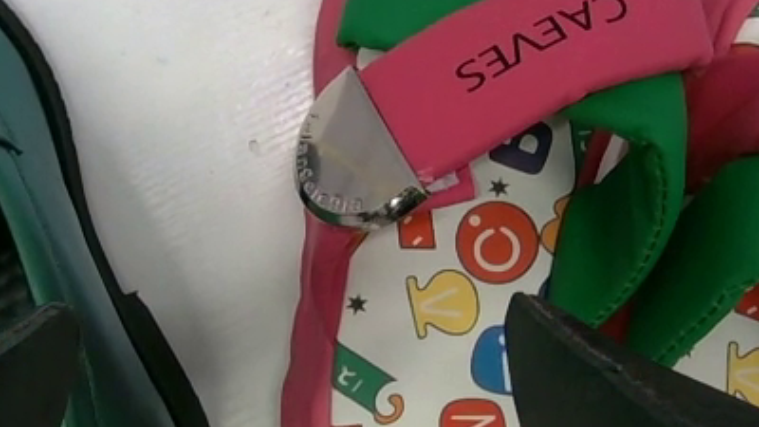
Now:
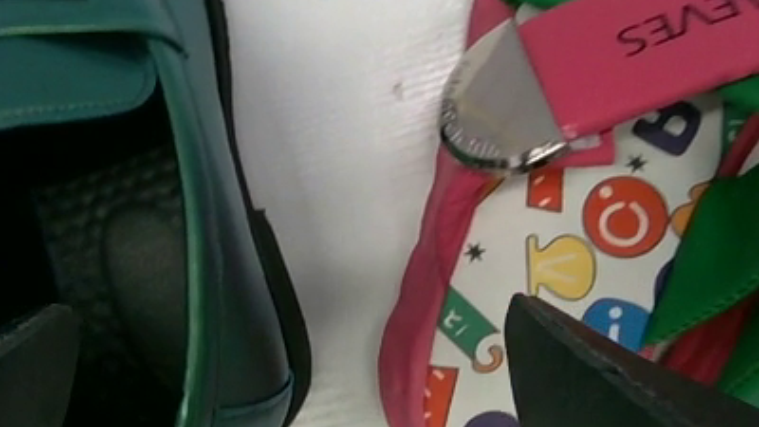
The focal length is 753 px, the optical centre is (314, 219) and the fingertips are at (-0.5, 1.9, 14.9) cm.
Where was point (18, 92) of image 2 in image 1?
out of view
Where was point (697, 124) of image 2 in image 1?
[549, 139]
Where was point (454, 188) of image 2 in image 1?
[324, 245]
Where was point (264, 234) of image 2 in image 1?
[140, 318]
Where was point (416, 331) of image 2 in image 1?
[312, 393]
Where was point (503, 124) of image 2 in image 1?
[361, 174]
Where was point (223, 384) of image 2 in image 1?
out of view
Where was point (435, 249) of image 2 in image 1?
[317, 307]
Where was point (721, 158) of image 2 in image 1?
[577, 169]
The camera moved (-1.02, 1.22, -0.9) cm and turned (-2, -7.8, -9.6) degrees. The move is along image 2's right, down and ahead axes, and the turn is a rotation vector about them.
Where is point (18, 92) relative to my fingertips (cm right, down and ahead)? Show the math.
In image 1: out of view, so can't triangulate
Estimated depth: about 19.7 cm
Right of the camera = (x - centre x) * depth / focal length = (18 - 314) * 19.7 / 753 = -7.7 cm
Down from the camera = (y - centre y) * depth / focal length = (92 - 219) * 19.7 / 753 = -3.3 cm
Offset = (right, down, depth) - fingertips = (-7.7, -3.3, 19.7) - (-0.5, 1.9, 14.9) = (-7.2, -5.2, 4.8) cm
Between the fingers? no
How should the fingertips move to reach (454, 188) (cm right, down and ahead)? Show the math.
In image 1: (324, 245)
Lens distortion: small
With the camera's turn undone = (324, 245) rotated by (2, 7.8, 9.6) degrees = (425, 229)
Shift in y = 229 - 188 = 41 px
Pixels from centre = 229 - 219 = 10 px
Depth = (focal length * move down - pixels from centre * move ahead) / shift = (753 * 1.22 - 10 * (-0.9)) / 41 = (918.66 - (-9)) / 41 = 927.66 / 41 = 22.6 cm
Right of the camera = (x - centre x) * depth / focal length = (454 - 314) * 22.6 / 753 = 4.2 cm
Down from the camera = (y - centre y) * depth / focal length = (188 - 219) * 22.6 / 753 = -0.9 cm
Offset = (right, down, depth) - fingertips = (4.2, -0.9, 22.6) - (-0.5, 1.9, 14.9) = (4.7, -2.8, 7.7) cm
Between the fingers? no
